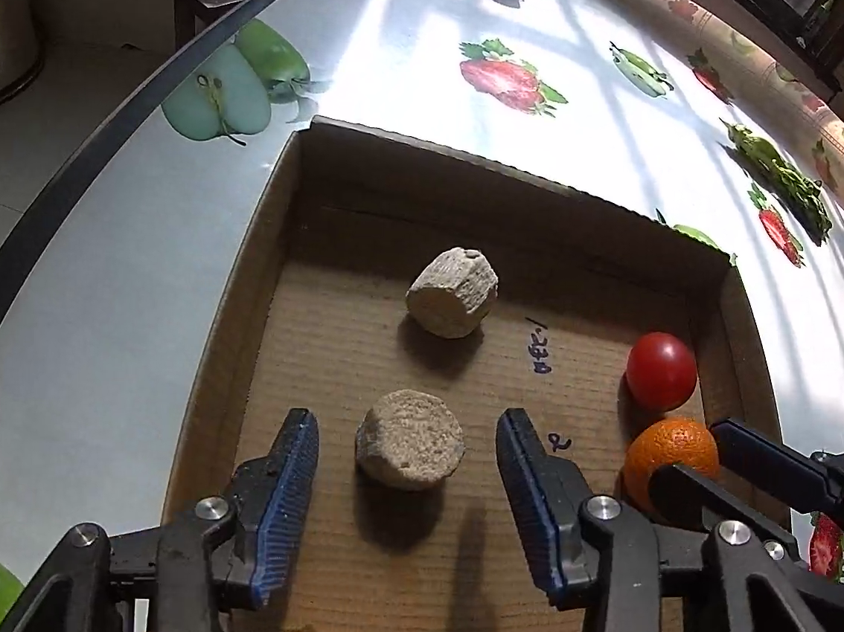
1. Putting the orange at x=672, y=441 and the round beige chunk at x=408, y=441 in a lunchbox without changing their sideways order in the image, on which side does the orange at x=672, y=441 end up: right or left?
Right.
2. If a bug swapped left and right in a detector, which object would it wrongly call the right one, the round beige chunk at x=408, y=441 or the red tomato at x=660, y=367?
The round beige chunk.
